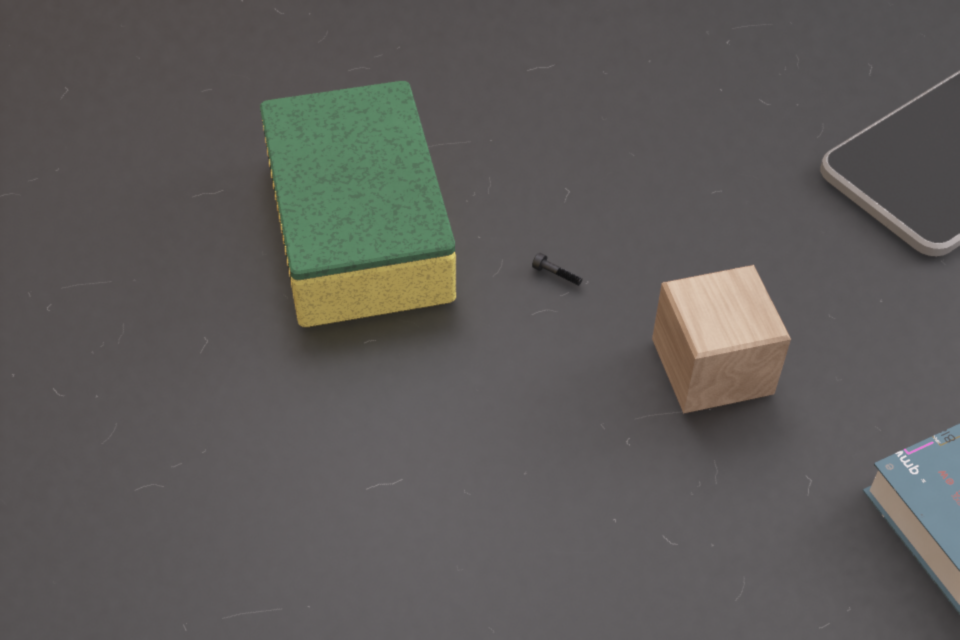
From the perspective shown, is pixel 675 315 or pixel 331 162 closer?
pixel 675 315

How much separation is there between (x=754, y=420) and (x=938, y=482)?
0.077 metres

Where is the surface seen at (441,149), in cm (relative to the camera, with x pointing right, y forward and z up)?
(-1.8, 65.3, 8.2)

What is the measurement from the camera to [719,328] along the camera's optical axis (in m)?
0.535

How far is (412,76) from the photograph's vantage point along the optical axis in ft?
2.248

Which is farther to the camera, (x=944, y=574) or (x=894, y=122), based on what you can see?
(x=894, y=122)

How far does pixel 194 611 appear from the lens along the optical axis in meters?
0.501

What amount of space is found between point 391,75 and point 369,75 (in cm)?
1.1

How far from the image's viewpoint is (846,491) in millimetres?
535

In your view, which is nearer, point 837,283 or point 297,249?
point 297,249

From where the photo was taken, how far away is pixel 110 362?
0.572 meters

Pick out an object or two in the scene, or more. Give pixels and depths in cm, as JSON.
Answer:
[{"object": "bolt", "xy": [554, 269], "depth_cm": 59.9}, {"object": "cube", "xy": [719, 338], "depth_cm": 53.2}]

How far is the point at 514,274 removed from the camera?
1.981 ft

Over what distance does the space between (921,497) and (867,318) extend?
104 mm

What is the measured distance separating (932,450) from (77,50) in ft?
1.500

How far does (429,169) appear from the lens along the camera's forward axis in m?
0.591

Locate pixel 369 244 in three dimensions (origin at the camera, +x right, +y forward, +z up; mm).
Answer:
(-46, 564, 31)

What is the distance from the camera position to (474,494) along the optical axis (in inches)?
20.98
